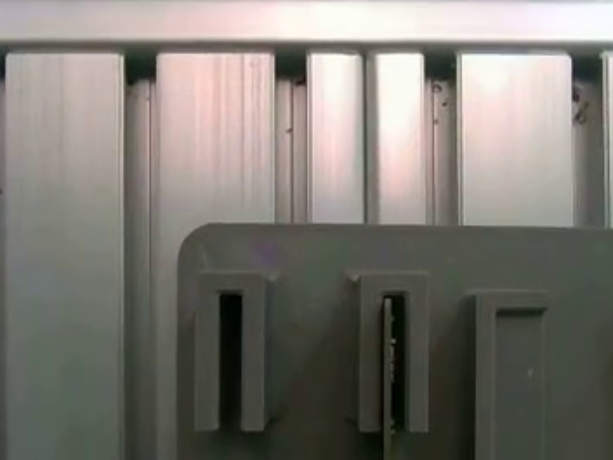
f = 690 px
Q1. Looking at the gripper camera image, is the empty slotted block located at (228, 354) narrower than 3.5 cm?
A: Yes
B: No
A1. A: Yes

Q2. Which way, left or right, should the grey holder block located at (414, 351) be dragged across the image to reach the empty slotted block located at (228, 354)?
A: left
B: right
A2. A: left

